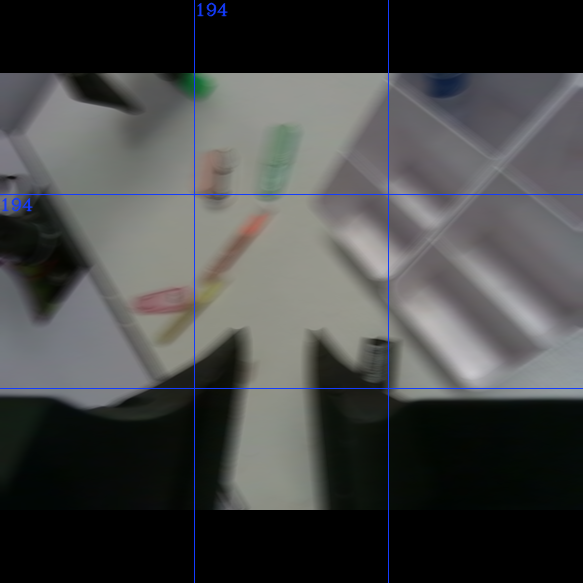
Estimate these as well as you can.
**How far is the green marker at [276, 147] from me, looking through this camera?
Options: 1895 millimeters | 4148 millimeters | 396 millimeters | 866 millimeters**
396 millimeters

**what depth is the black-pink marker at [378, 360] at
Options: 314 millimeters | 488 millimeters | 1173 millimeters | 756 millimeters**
314 millimeters

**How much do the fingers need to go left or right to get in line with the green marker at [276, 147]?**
Left by 13 millimeters.

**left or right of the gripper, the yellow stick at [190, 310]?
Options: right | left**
left

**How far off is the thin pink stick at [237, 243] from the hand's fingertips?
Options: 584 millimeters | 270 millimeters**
270 millimeters

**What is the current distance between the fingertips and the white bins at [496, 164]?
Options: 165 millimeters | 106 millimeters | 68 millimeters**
165 millimeters

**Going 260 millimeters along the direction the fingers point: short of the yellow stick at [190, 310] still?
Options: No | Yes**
No

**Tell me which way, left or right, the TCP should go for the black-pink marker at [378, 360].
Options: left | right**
right

